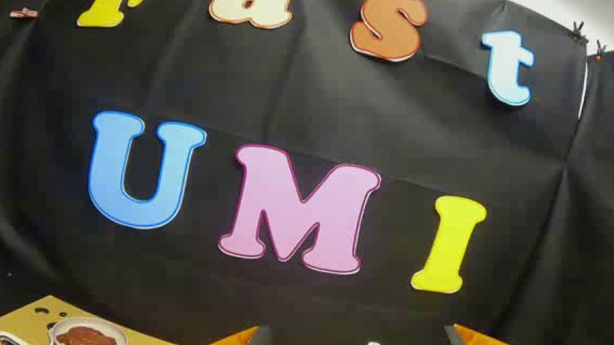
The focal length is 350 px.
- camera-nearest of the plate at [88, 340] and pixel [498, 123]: The plate at [88, 340].
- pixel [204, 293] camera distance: 832 millimetres.
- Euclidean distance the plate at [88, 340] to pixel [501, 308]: 1142 millimetres.
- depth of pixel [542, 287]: 784 millimetres.
